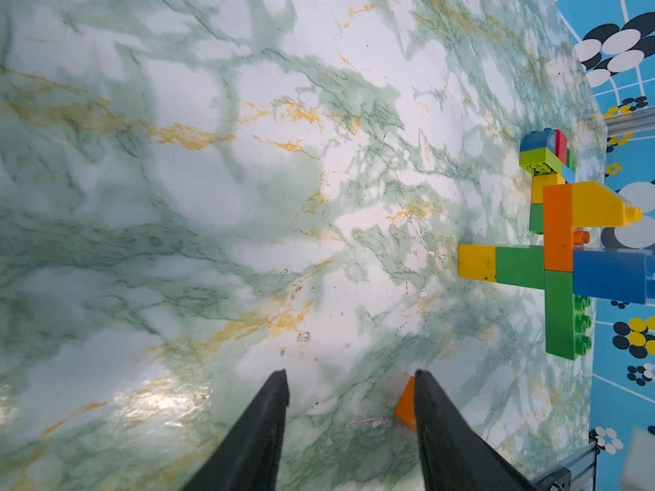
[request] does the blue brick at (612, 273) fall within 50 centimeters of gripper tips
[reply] Yes.
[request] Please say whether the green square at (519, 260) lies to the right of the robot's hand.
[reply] Yes.
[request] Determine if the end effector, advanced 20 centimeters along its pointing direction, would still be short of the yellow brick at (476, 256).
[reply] No.
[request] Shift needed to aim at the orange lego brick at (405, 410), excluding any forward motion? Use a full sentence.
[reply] In the wrist camera view, aligning the jaws with the orange lego brick at (405, 410) takes a move of 5.0 centimeters right and 14.1 centimeters down.
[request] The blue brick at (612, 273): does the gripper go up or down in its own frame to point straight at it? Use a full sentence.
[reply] For pointing at the blue brick at (612, 273), the required vertical shift in the gripper's frame is down.
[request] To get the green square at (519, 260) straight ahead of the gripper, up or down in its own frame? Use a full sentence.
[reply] In gripper coordinates, pointing straight at the green square at (519, 260) requires the gripper to move down.
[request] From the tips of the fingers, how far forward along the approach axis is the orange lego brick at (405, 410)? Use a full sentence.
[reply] The gripper's remaining advance to be level with the orange lego brick at (405, 410) is 8.0 centimeters.
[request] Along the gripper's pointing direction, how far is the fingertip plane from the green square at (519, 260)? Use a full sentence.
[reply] Only counting the approach direction, the green square at (519, 260) is forward of the fingertip plane by 14.1 centimeters.
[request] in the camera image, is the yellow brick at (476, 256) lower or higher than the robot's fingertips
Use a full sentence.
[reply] The yellow brick at (476, 256) is higher in the camera image.
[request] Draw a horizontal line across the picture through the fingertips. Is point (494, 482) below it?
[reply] Yes.
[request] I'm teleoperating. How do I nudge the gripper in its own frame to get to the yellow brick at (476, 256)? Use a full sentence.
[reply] Measured from the fingertips in the gripper's frame, the yellow brick at (476, 256) lies 12.8 centimeters right, 5.5 centimeters down and 16.7 centimeters forward.
